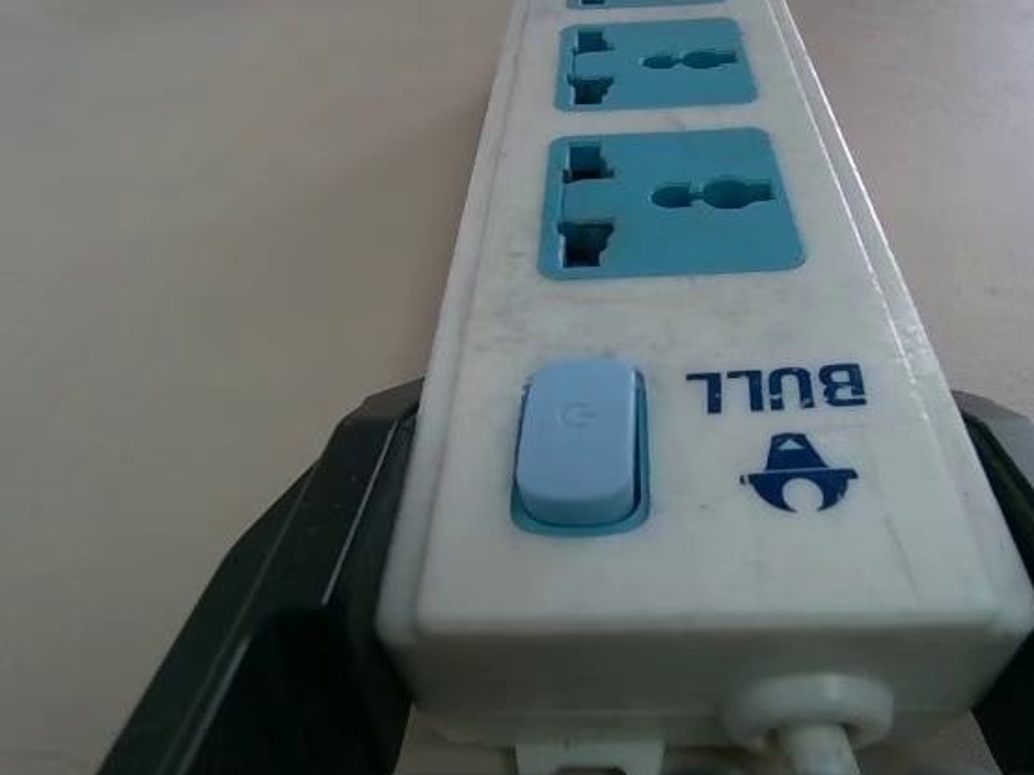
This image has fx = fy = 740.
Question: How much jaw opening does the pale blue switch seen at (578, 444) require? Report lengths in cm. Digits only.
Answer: 1.1

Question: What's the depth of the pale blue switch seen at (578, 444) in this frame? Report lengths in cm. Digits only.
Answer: 6.7

